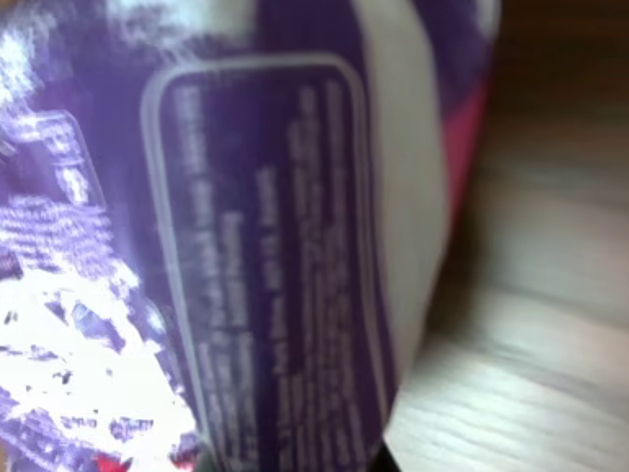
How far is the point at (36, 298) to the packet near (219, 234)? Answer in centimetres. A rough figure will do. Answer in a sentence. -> The estimated distance from the packet near (219, 234) to the point at (36, 298) is 7 centimeters.
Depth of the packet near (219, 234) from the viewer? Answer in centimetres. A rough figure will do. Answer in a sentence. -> The camera is separated from the packet near (219, 234) by 6 centimeters.
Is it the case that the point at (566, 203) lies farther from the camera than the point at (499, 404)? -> Nope
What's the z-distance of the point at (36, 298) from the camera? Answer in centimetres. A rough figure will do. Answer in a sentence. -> In this image, the depth of the point at (36, 298) is roughly 11 centimeters.
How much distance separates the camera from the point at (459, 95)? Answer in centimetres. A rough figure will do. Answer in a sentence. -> The point at (459, 95) appears at a camera distance of 10 centimeters.
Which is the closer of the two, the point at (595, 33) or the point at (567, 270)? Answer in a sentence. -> Of the point at (595, 33) and the point at (567, 270), the one in front from the camera's view is the point at (595, 33).
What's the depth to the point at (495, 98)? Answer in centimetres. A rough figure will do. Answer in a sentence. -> The distance from the camera to the point at (495, 98) is 11 centimeters.
